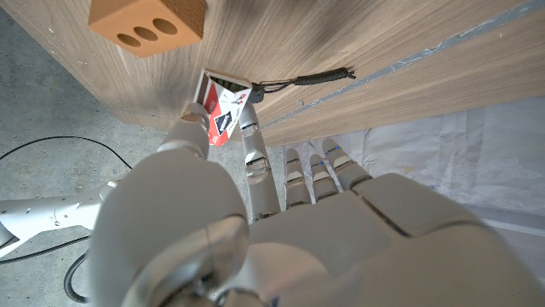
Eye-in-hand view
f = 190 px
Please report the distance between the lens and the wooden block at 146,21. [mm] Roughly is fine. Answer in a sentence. Measured from the camera, the wooden block at 146,21 is 170 mm away.
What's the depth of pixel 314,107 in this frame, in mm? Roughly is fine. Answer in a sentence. Pixel 314,107 sits 454 mm from the camera.
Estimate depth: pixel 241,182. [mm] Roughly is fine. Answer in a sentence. Pixel 241,182 lies at roughly 1016 mm from the camera.
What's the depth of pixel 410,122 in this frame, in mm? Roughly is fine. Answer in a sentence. Measured from the camera, pixel 410,122 is 488 mm away.
